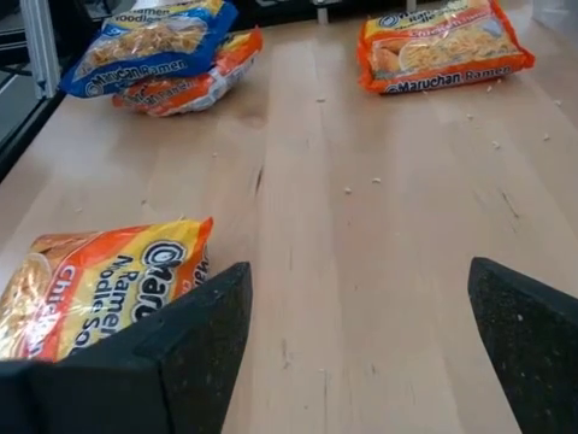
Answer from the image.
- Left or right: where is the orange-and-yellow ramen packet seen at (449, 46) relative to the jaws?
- right
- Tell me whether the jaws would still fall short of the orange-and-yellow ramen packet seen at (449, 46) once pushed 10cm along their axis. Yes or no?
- yes
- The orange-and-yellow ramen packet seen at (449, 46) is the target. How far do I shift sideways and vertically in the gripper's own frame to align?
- 9.7cm to the right, then 7.4cm up
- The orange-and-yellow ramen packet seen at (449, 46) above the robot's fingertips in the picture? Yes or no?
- yes
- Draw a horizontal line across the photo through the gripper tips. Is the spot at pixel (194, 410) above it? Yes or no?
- no
